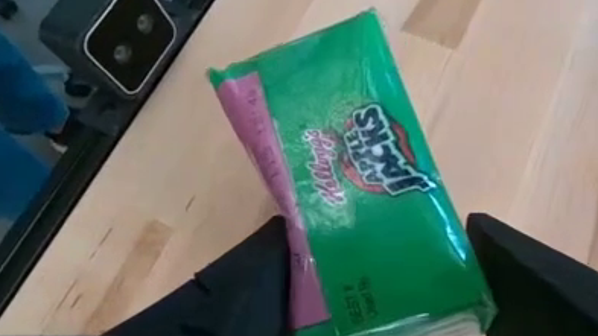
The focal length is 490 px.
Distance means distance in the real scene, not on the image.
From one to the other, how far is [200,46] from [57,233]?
4.61 inches

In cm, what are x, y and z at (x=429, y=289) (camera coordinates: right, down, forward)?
(2.3, 2.1, 8.6)

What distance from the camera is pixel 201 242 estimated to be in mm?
230

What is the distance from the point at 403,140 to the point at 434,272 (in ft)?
0.085

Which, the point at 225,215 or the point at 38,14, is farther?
the point at 38,14

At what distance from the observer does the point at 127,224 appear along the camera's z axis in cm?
24.0

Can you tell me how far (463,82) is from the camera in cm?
23.6

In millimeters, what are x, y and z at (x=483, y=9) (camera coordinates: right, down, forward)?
(97, -83, 248)

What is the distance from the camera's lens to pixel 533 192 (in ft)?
0.696

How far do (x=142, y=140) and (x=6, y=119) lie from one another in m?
0.958

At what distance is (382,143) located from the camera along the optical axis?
96 mm

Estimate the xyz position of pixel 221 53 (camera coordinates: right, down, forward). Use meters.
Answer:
(-0.041, -0.061, 0.265)

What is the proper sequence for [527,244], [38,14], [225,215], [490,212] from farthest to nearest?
[38,14] > [225,215] > [490,212] > [527,244]

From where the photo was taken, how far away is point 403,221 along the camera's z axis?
9.0cm

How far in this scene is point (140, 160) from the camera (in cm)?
25.0

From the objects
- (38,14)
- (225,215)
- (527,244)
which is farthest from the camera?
(38,14)

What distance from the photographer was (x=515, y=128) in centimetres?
22.3

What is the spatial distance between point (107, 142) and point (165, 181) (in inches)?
1.53

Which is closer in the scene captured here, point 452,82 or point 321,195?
point 321,195

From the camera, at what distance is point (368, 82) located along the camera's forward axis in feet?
0.335

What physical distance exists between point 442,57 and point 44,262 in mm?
215

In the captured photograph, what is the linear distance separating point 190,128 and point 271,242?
171mm
